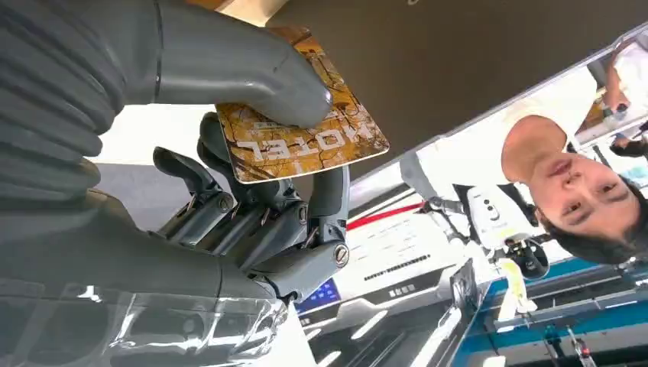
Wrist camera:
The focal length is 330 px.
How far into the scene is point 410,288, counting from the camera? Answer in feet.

roughly 21.3 ft

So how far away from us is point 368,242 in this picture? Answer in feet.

roughly 22.4 ft

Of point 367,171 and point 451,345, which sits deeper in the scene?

point 451,345

